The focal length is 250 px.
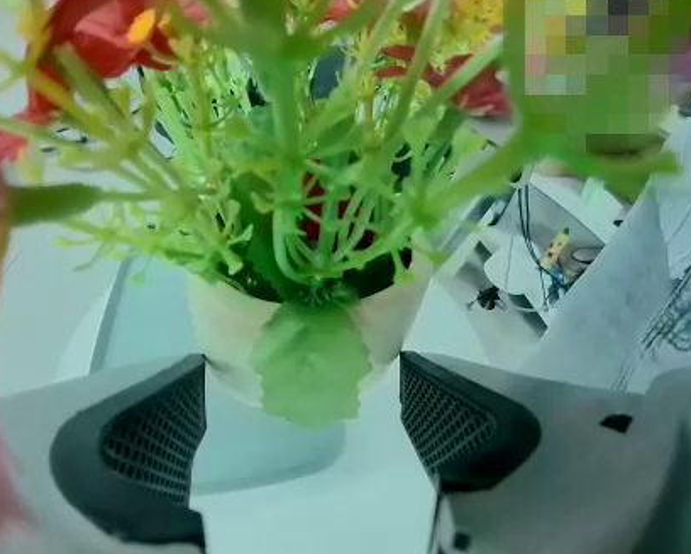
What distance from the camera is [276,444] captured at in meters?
0.207

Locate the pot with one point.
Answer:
(231, 327)

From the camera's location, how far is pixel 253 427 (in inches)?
8.29

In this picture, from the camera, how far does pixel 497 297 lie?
1.261 meters

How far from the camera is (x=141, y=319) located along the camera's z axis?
0.252 meters

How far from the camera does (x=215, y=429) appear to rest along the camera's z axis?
20.0 cm

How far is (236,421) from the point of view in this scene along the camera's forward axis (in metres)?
0.210
